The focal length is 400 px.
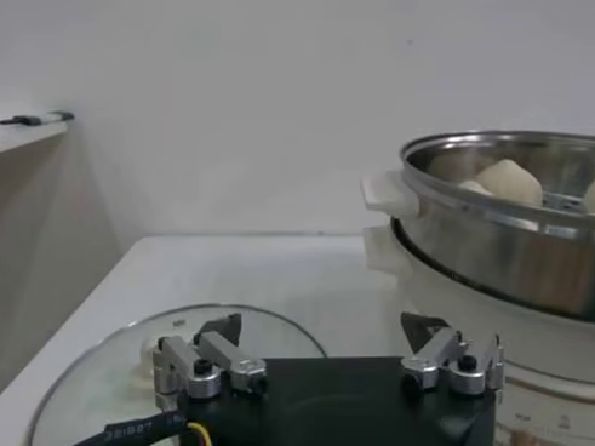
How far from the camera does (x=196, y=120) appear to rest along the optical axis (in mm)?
651

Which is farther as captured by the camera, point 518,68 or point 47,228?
point 47,228

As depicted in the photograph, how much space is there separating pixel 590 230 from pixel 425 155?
0.695 feet

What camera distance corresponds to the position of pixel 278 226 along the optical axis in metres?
0.71

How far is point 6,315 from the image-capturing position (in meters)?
0.78

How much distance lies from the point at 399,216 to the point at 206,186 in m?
0.43

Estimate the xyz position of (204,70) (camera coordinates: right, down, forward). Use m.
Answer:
(-0.145, -0.237, 0.623)

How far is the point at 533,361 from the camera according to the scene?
11.39 inches

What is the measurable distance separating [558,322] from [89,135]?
2.264ft

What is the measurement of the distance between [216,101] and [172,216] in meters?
0.22

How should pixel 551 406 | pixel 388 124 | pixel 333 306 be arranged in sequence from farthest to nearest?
1. pixel 388 124
2. pixel 333 306
3. pixel 551 406

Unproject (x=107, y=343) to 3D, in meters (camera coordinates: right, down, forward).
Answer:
(-0.219, 0.138, 0.456)

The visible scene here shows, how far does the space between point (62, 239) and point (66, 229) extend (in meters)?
0.02

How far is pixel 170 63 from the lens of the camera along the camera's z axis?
24.39 inches

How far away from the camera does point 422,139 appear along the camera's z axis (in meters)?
0.43

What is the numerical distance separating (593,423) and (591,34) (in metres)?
0.56

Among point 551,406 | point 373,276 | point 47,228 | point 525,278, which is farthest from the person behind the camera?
point 47,228

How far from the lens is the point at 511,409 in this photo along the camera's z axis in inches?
12.08

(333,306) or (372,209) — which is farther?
(333,306)

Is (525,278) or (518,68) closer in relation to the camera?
(525,278)

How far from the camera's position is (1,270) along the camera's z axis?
74.5 centimetres

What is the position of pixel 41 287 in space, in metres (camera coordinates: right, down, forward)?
(-0.489, 0.124, 0.760)

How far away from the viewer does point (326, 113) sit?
25.22 inches
